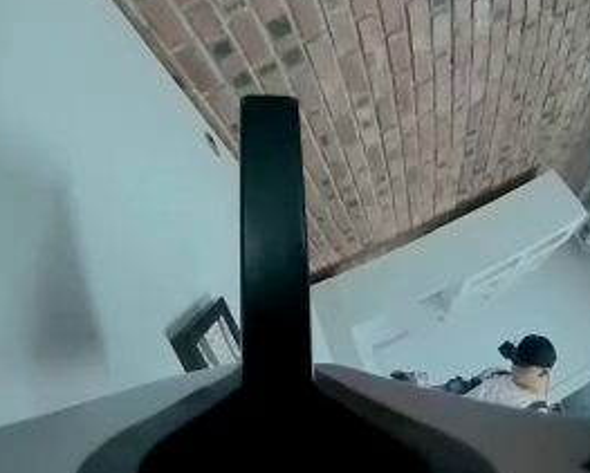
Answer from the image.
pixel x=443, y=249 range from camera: 56.4 inches.
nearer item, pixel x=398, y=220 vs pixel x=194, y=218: Pixel x=194, y=218.
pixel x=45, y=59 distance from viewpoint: 9.5 inches.
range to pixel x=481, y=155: 47.7 inches.
